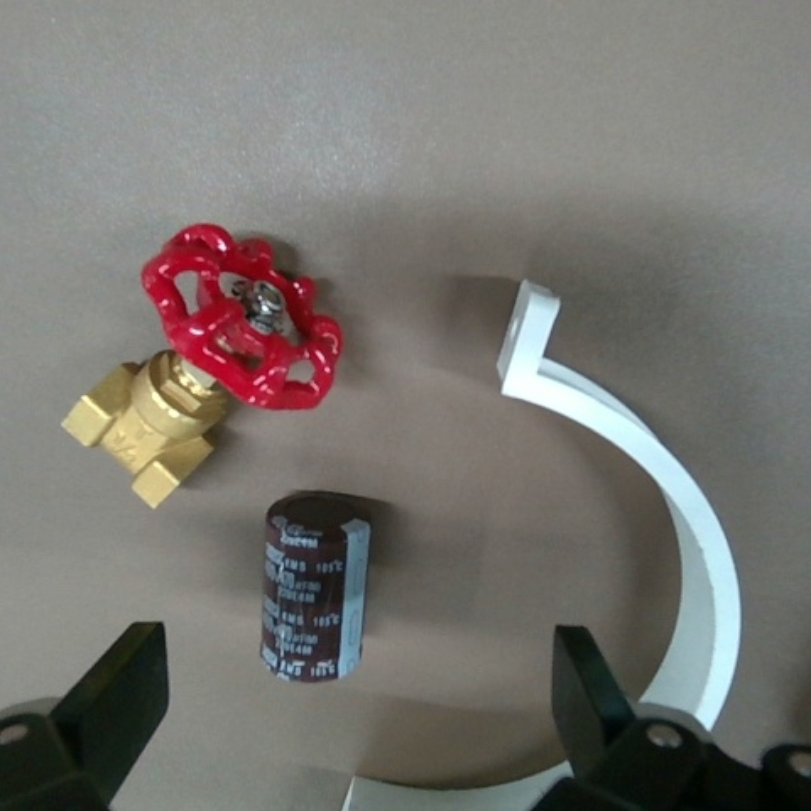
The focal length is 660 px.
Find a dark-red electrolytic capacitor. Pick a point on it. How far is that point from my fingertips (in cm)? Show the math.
Where the fingertips would meet: at (359, 660), depth ≈ 16.4 cm
Dark-red electrolytic capacitor: at (316, 583), depth ≈ 17.3 cm
Forward = object depth − fingertip depth = 17.3 − 16.4 = 0.9 cm
Right of the fingertips ≈ -1.2 cm
Down from the fingertips ≈ -1.7 cm
Total distance = √(forward² + right² + down²) = √(0.9² + (-1.2)² + (-1.7)²) = 2.3 cm
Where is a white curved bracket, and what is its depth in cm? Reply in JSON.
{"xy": [715, 590], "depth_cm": 17.2}
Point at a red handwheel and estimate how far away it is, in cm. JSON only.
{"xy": [235, 330], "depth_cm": 14.1}
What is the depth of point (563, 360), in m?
0.183
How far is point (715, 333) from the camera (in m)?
0.179
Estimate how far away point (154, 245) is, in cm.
18.0
